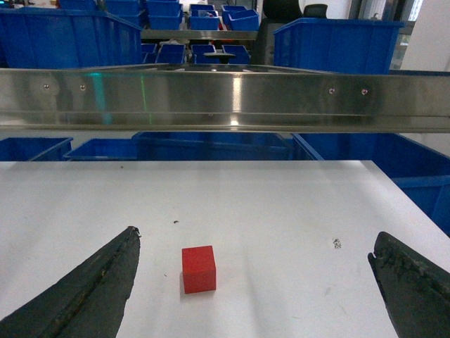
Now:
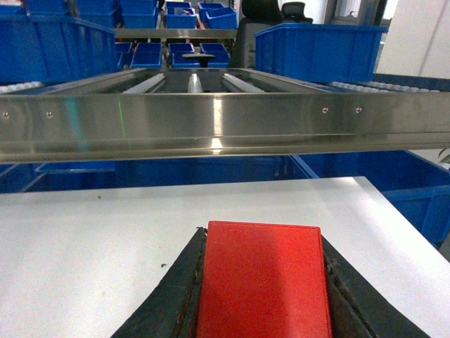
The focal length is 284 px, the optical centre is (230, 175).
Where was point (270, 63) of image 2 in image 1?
[287, 59]
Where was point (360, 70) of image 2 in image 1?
[376, 66]
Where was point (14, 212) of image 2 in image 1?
[48, 175]
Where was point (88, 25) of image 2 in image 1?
[118, 20]
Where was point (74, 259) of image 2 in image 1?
[99, 213]
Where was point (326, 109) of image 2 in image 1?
[333, 90]
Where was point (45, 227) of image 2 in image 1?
[74, 188]
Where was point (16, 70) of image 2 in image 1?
[53, 60]
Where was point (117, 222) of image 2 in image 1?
[137, 186]
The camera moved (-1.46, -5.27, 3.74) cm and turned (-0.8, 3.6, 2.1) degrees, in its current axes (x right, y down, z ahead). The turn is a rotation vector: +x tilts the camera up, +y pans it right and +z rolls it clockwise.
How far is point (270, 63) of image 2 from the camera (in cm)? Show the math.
Match in image 1: (287, 59)
Lens distortion: small
With the camera's turn undone = (287, 59) rotated by (0.8, -3.6, -2.1) degrees = (265, 54)
Disparity in y = 54 - 63 = -9 px, too small to triangulate
Depth by eye: about 97.7 cm
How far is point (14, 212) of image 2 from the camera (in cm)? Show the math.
Match in image 1: (48, 175)
Lens distortion: small
With the camera's turn undone = (48, 175) rotated by (0.8, -3.6, -2.1) degrees = (22, 178)
Disparity in y = 178 - 212 = -34 px
Pixels from centre = 178 - 175 = 3 px
Depth = (focal length * move down - pixels from centre * move ahead) / disparity = (284 * (-5.27) - 3 * 3.74) / (-34) = (-1496.68 - 11.22) / (-34) = -1507.9 / (-34) = 44.4 cm
